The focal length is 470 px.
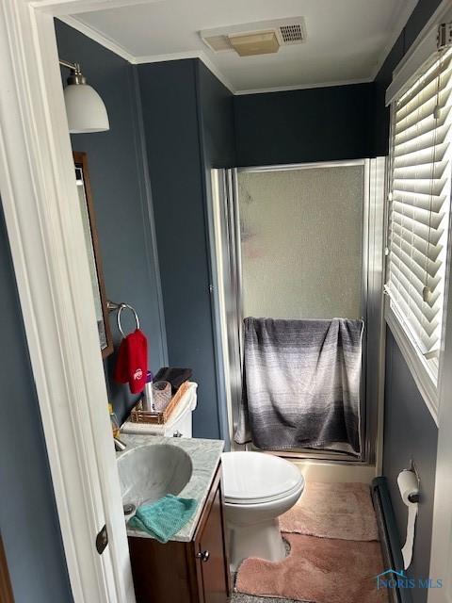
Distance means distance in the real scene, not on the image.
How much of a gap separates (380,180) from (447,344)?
1554 millimetres

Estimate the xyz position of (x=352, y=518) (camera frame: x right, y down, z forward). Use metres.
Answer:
(0.66, 1.13, 2.44)

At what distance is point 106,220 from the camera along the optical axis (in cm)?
183

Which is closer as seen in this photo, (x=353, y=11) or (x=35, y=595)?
(x=35, y=595)

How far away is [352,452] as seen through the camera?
2703 millimetres

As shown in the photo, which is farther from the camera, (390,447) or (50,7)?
(390,447)

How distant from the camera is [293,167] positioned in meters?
2.42

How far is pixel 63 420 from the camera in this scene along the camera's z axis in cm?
94

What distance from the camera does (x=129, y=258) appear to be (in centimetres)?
204

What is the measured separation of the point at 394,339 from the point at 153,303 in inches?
45.0

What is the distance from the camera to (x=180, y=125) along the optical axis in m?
2.14

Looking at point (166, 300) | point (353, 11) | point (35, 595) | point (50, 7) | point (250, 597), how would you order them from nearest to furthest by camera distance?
point (50, 7), point (35, 595), point (353, 11), point (250, 597), point (166, 300)

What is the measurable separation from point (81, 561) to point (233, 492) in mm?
1108

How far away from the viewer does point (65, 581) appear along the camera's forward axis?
41.2 inches

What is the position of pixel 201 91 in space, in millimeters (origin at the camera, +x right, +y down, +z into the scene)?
(-109, -948, 2111)

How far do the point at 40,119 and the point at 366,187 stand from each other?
5.98 feet

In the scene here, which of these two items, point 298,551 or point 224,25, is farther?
point 298,551

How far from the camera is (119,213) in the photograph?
1.94 metres

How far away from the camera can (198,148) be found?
2158 mm

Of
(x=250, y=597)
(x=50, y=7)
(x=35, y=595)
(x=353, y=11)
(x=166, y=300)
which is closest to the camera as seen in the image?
(x=50, y=7)

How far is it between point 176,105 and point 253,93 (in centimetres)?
94

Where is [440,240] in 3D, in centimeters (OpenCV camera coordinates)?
(61, -17, 133)

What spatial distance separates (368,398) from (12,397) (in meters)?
2.04
